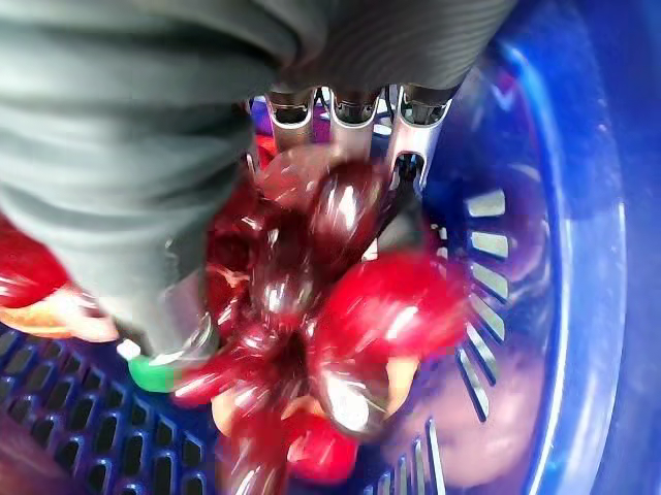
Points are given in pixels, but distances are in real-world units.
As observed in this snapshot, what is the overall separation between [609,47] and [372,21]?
0.234 feet

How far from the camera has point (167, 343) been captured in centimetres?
8.0

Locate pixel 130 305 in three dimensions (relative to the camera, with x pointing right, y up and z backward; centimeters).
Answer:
(-3.9, -0.9, -7.0)

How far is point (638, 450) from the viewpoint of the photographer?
0.283ft

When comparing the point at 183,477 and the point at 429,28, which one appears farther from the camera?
the point at 183,477

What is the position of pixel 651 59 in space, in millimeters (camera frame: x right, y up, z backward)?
(79, 48, -76)

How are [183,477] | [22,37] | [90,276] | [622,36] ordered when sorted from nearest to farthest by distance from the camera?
1. [22,37]
2. [90,276]
3. [622,36]
4. [183,477]

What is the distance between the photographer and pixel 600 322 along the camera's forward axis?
4.07 inches

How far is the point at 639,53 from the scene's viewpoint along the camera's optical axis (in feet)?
0.255

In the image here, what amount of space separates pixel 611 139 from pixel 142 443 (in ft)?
1.032

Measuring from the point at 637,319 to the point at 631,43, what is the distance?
72 mm

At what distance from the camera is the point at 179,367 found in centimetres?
8.9

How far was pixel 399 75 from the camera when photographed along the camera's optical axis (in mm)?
79

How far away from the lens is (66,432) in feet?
0.769

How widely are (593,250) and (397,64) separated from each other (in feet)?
0.285

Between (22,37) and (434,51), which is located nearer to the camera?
(22,37)

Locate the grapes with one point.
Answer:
(311,268)

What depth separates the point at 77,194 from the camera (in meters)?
0.049
